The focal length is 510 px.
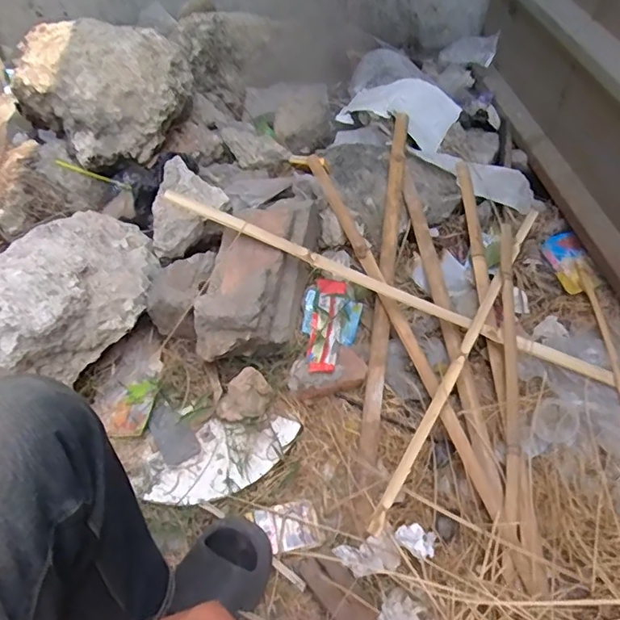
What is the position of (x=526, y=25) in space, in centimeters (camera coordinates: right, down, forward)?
(51.3, -67.3, 121.8)

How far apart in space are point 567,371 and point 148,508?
720 millimetres

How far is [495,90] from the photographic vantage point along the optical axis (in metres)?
1.312

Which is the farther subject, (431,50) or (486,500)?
(431,50)

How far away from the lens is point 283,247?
0.917 m

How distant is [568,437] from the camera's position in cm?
81.8

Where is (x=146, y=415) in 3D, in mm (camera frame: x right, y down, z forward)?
(-275, 177, 865)

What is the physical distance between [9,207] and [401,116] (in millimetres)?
858

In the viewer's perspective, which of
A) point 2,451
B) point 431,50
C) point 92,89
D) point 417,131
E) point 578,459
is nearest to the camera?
point 2,451

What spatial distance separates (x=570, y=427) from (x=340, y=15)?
1.151m

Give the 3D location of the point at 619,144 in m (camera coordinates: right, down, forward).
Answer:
(0.593, -0.316, 0.987)

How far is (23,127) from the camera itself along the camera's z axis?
3.920ft

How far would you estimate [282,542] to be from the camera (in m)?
0.773

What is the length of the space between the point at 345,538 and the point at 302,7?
123.8cm

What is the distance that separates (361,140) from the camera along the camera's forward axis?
1244 mm

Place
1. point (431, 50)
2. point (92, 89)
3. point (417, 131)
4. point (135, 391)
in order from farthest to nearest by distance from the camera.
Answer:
point (431, 50)
point (417, 131)
point (92, 89)
point (135, 391)

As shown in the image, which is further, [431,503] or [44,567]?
[431,503]

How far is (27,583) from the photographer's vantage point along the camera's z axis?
0.362m

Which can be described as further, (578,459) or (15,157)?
(15,157)

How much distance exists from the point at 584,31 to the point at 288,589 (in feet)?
3.794

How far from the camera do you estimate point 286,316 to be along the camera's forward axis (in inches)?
35.93

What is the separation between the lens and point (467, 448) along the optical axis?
2.626ft

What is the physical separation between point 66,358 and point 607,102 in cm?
109.6
